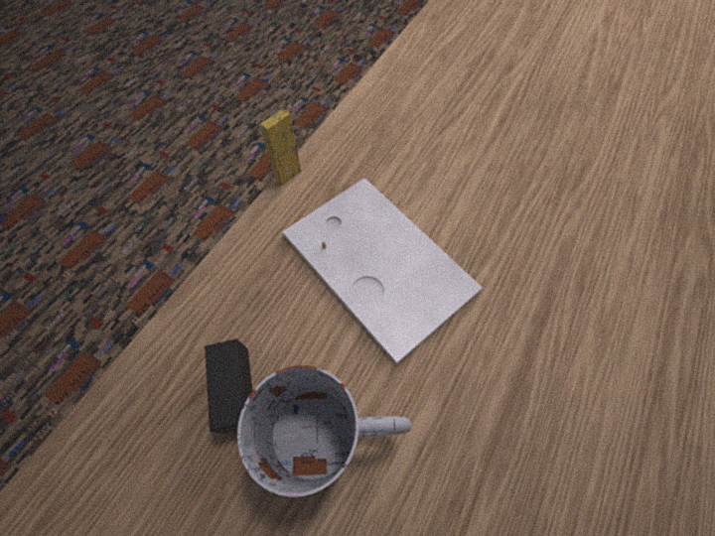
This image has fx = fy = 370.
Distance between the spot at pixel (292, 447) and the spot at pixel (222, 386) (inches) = 3.0 inches
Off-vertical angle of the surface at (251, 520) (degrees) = 90 degrees
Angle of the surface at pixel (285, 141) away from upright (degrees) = 0 degrees
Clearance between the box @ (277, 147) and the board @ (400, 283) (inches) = 2.3 inches
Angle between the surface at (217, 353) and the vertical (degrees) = 90 degrees
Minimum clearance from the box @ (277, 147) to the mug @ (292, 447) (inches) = 9.2 inches
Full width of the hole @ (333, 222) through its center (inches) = 0.7 inches
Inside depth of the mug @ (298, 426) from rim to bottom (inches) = 3.6 inches
